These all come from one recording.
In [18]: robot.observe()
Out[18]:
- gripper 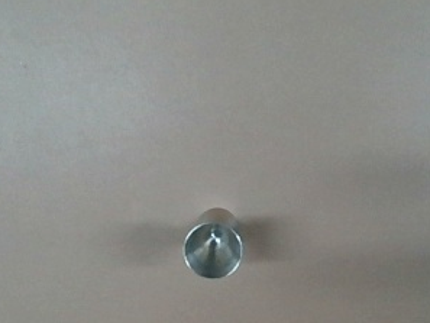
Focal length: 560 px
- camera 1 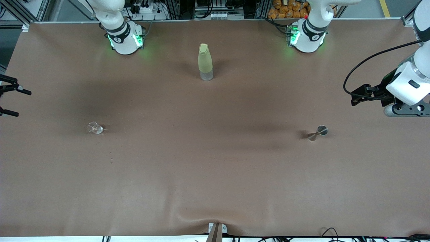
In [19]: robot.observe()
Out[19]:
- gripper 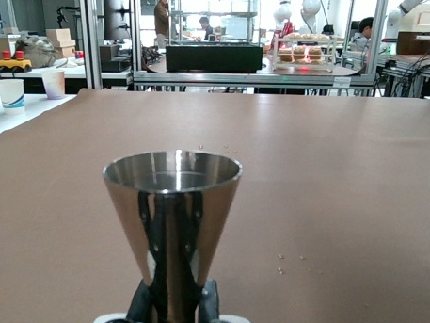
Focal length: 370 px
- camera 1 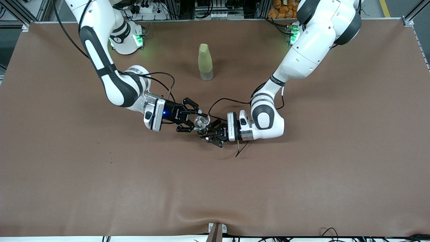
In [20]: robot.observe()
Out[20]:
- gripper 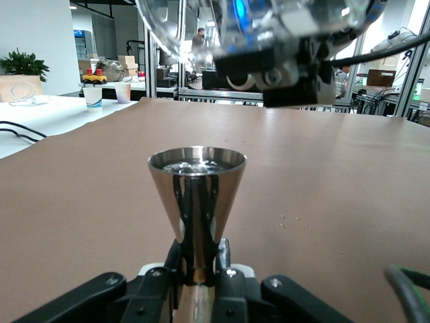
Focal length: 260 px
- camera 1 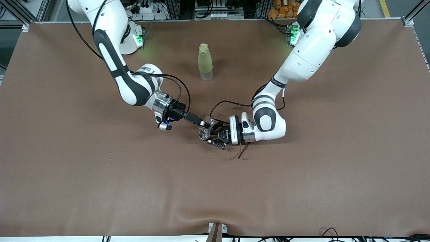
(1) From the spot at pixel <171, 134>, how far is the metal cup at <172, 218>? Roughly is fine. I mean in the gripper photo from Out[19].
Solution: about 664 mm
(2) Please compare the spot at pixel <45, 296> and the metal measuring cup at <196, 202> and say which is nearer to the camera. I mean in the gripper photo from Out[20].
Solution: the metal measuring cup at <196, 202>
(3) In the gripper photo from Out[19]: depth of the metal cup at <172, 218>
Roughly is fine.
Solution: about 110 mm
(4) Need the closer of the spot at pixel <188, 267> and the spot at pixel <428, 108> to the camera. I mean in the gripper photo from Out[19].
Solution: the spot at pixel <188, 267>
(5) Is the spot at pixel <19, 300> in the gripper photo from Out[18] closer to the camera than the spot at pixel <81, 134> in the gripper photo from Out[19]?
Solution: yes
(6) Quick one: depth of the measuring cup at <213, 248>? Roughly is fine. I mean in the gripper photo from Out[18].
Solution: about 467 mm
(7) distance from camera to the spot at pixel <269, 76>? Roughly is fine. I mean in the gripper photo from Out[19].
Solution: about 1828 mm
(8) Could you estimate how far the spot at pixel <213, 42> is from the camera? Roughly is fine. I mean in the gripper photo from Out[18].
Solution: about 563 mm
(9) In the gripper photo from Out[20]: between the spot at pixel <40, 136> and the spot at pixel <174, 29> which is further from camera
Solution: the spot at pixel <40, 136>
